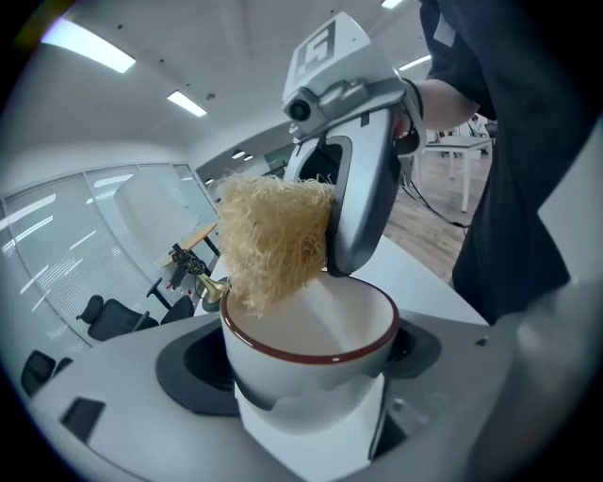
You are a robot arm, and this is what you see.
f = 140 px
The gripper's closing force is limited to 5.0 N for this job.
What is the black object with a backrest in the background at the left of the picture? It is a black office chair.
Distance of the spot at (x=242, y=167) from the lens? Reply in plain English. I'd estimate 427.2 centimeters.
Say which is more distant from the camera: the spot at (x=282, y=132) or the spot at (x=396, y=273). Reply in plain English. The spot at (x=282, y=132) sits farther back.
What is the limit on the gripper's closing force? 5.0 N
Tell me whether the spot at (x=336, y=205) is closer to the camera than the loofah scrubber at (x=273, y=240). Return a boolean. false
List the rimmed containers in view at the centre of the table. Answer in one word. Bowl
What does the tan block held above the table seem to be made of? Thin, tangled tan strands
